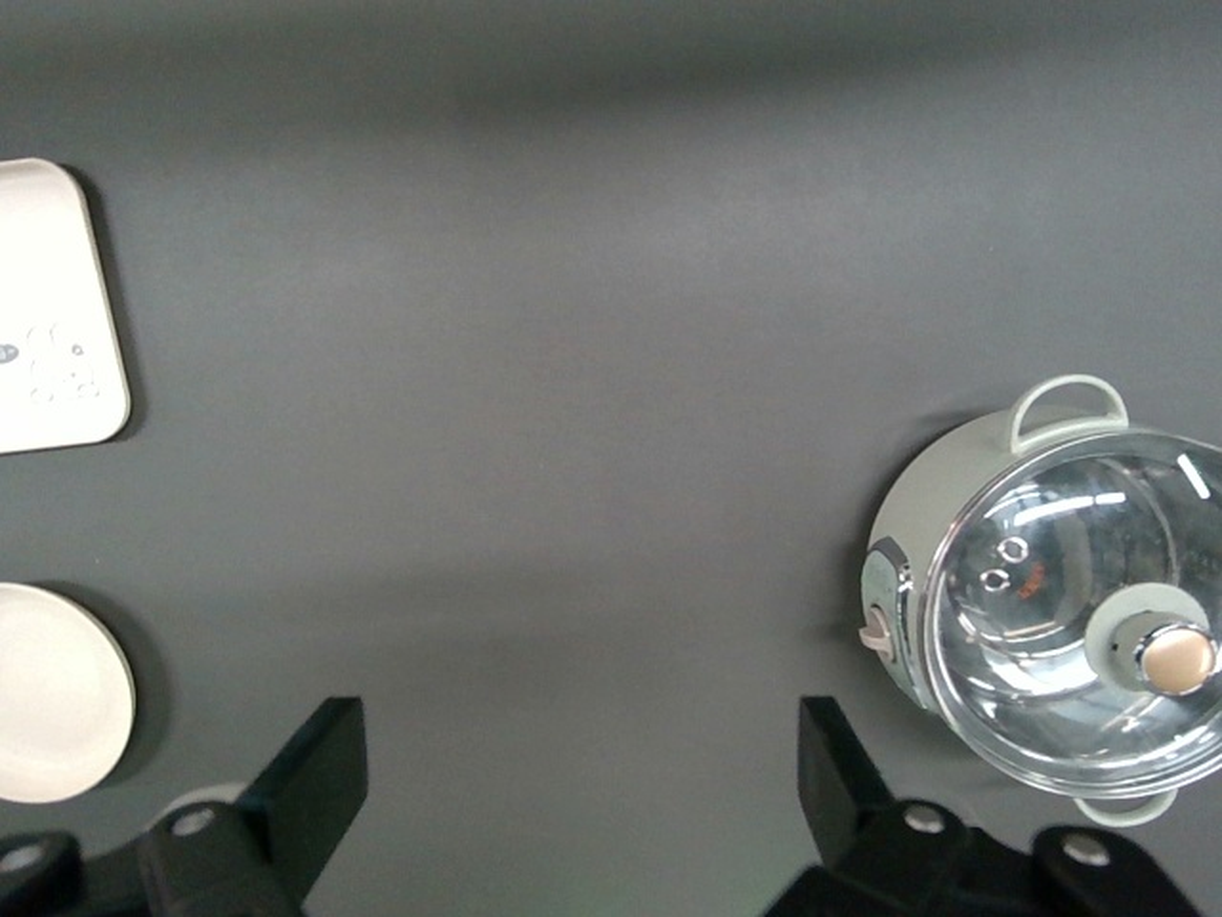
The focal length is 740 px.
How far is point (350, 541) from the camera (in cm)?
61.5
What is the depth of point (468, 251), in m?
0.57
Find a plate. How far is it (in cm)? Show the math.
Location: (65, 677)
Edges: (67, 600), (67, 797)
Span in pixels = 797 - 600 = 197 px
Physical span: about 17.8 cm
Depth = focal length * physical span / span in pixels = 740 * 17.8 / 197 = 66.9 cm
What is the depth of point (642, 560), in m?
0.61
